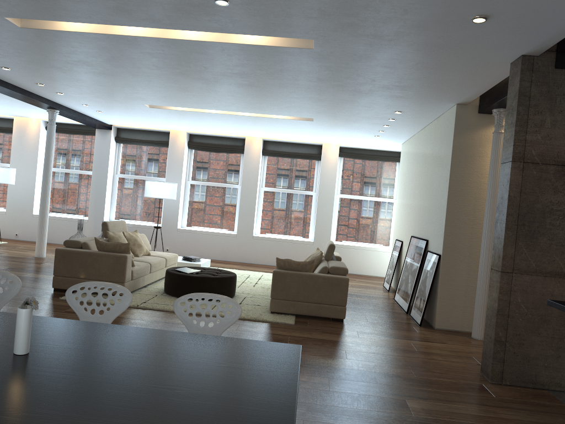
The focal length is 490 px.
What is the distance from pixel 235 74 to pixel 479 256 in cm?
393

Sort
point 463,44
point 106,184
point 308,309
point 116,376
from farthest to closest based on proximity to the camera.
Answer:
point 106,184 → point 308,309 → point 463,44 → point 116,376

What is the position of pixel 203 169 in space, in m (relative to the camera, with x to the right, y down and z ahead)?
(-1.96, -1.06, 12.12)

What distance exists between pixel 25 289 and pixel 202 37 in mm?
4215

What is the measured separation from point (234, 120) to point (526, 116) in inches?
236

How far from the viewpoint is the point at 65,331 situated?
2.36 metres

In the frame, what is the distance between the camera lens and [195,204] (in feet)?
39.7

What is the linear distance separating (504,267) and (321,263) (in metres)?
3.06

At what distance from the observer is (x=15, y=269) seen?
8034mm

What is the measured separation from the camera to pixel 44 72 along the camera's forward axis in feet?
22.6

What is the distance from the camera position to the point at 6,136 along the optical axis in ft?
40.8

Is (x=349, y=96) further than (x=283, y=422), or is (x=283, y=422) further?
(x=349, y=96)

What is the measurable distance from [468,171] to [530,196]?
82.2 inches

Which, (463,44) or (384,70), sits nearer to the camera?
(463,44)

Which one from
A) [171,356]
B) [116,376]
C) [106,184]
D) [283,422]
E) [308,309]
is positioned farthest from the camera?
[106,184]

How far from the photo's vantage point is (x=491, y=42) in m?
4.20

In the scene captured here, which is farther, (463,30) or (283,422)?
(463,30)

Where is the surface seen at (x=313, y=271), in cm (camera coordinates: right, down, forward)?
(45, 88, 721)

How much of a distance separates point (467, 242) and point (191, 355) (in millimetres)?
5159

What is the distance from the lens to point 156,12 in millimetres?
4229

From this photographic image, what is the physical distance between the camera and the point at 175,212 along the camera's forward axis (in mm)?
11790

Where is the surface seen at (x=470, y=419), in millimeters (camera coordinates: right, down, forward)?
(1377, 1523, 3587)

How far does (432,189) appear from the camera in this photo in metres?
7.37
